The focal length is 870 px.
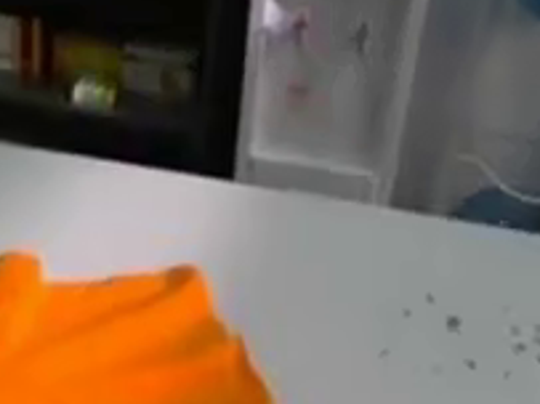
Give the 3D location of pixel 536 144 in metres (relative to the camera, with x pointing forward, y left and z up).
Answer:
(1.964, -0.586, 0.121)

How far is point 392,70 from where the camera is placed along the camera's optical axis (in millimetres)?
1586

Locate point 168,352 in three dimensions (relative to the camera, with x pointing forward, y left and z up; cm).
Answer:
(46.5, 5.5, -8.2)

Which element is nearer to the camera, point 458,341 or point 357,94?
point 458,341

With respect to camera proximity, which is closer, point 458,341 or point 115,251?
point 458,341

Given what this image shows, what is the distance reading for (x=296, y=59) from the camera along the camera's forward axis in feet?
5.259

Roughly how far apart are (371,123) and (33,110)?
68.9cm

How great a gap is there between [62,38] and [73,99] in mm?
233

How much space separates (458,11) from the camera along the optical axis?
185.3 centimetres

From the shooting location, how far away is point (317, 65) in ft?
5.269

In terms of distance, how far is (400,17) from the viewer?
1540 millimetres

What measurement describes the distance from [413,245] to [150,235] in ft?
0.608

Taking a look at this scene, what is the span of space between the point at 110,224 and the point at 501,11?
142.7cm

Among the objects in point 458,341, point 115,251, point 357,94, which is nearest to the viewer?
point 458,341

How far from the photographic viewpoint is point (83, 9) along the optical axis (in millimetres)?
1967

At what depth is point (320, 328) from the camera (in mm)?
509

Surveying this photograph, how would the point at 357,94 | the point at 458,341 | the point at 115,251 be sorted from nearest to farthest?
the point at 458,341 < the point at 115,251 < the point at 357,94

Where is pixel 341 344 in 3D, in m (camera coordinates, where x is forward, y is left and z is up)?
(0.496, -0.041, -0.082)

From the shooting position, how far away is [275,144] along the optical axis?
1.675 meters

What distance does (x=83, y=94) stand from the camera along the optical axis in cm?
179.9

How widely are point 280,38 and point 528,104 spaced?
647 mm

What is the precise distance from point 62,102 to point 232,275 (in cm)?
133.4
